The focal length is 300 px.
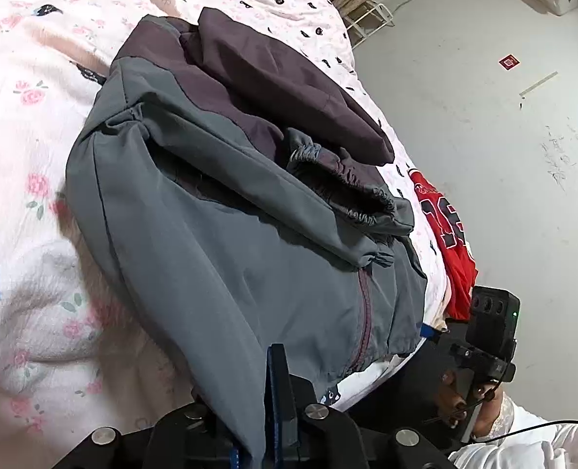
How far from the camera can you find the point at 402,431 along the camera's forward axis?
64 millimetres

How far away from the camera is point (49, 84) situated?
4.54 inches

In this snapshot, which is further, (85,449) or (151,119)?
(151,119)

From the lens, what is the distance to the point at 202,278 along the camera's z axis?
0.09 metres

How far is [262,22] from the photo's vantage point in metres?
0.55

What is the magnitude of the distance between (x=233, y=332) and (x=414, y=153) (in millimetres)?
1745

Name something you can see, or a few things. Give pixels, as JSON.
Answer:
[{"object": "partly folded grey nylon jacket", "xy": [230, 221]}]

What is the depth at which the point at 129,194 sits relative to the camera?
96 millimetres

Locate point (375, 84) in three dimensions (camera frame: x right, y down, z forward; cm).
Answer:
(59.7, -100.8, 176.5)

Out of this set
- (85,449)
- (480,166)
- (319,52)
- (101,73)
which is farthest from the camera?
(480,166)

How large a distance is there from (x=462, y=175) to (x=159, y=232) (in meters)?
1.65

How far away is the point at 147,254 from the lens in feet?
0.29

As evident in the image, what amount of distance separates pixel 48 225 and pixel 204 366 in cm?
8.2

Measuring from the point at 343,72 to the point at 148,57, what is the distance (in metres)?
0.85

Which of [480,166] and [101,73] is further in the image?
[480,166]

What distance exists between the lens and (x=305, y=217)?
0.18 m

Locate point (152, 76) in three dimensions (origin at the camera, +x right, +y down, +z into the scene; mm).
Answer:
(-74, -95, 142)

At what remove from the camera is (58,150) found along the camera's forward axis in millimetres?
106
